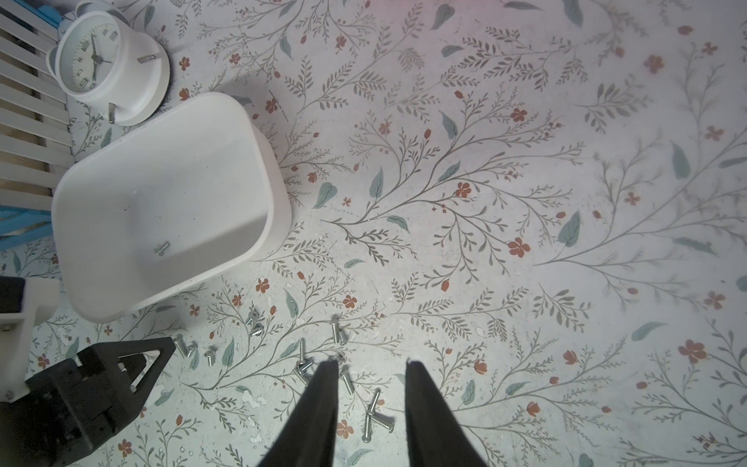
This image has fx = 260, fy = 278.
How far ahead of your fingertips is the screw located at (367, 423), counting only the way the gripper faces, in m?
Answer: 0.095 m
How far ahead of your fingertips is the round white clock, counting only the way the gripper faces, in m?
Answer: 0.289 m
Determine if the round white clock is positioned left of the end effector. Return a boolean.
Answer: True
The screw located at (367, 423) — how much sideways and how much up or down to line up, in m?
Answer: Left by 0.004 m, down by 0.201 m
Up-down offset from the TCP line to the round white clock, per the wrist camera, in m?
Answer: Up by 0.112 m
